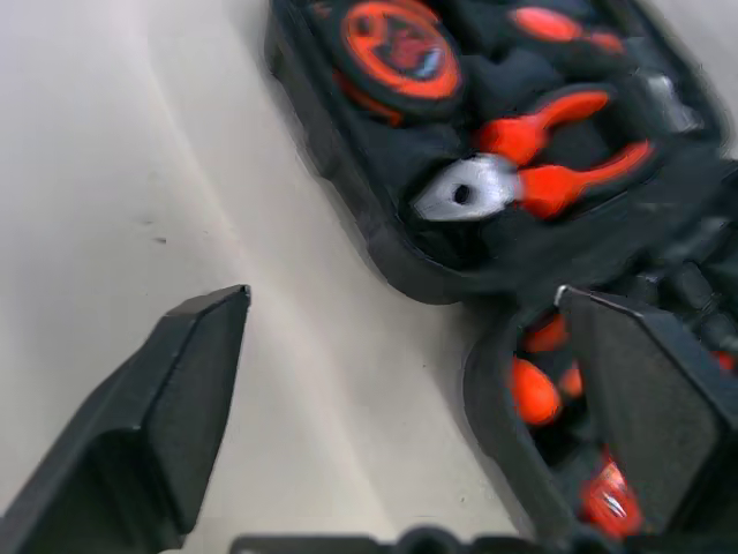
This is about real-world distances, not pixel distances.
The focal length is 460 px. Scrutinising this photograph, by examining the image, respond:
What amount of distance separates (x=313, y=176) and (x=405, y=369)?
8.1cm

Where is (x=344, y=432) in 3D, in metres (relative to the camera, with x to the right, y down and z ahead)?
(-0.008, 0.049, 0.147)

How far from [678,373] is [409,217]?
9.8 centimetres

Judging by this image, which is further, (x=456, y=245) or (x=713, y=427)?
(x=456, y=245)

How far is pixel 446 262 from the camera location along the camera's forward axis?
0.15m

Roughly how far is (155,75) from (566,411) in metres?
0.19

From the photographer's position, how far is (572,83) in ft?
0.65

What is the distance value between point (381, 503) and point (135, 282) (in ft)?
0.34

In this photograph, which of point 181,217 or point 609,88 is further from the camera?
point 609,88

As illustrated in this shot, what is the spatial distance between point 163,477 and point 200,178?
0.391 feet

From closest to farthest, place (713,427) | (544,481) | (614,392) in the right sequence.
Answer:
1. (713,427)
2. (614,392)
3. (544,481)

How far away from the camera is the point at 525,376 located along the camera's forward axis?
151 millimetres

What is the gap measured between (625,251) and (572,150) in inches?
1.91

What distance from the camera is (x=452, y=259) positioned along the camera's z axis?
0.16 metres

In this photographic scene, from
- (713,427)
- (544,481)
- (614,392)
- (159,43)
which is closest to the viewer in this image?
(713,427)

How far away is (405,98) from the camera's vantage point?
15.9 cm

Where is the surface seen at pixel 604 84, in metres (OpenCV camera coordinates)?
(0.106, -0.087, 0.202)

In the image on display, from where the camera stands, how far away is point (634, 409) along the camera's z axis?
7.6cm

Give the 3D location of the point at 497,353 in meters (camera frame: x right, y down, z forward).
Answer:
(0.043, 0.025, 0.151)

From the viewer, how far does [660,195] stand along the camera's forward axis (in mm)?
191

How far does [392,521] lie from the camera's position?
143mm

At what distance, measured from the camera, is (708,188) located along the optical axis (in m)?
0.20

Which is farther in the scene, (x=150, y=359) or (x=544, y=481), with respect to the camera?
(x=544, y=481)
